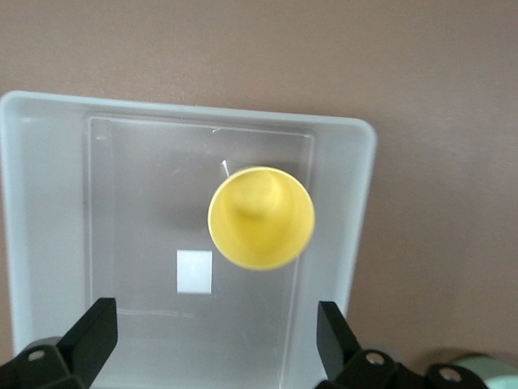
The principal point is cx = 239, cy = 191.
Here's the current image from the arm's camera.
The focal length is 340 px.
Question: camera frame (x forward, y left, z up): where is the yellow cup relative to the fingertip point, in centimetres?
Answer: (16.1, -3.1, 3.6)

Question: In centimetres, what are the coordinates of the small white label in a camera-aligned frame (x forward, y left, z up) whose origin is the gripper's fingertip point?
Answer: (17.9, 3.4, -1.1)

